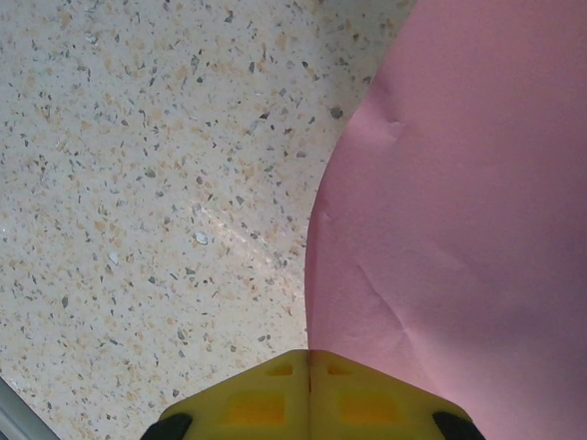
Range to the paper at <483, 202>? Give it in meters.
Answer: 0.104 meters
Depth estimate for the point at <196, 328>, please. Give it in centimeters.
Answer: 14.4 centimeters
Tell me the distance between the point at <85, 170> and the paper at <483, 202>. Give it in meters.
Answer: 0.141 meters
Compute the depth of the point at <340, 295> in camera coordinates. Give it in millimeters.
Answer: 122 millimeters
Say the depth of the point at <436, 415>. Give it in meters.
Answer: 0.061 meters
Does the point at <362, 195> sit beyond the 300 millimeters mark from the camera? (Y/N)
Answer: N
